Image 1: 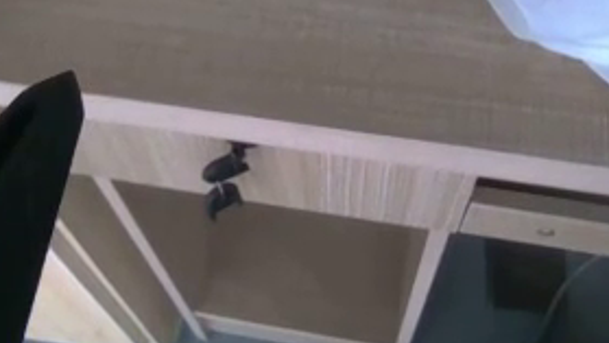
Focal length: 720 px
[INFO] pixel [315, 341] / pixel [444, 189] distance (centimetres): 56
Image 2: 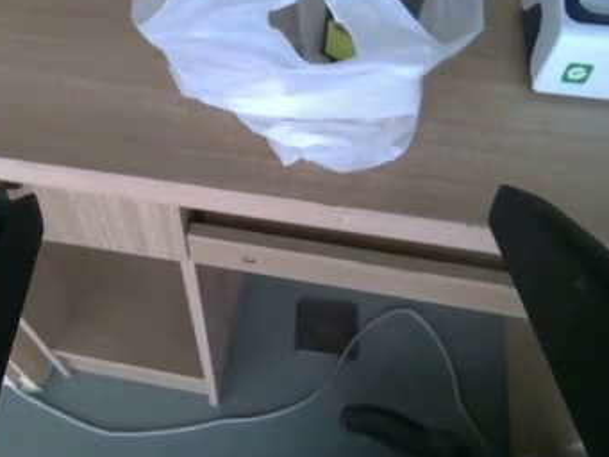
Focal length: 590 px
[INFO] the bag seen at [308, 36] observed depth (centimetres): 47
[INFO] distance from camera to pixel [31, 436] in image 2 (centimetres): 95
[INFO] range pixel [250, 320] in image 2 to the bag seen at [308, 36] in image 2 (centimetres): 72
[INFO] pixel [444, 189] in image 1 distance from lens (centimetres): 46
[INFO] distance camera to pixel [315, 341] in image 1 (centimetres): 97
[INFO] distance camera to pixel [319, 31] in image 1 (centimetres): 41
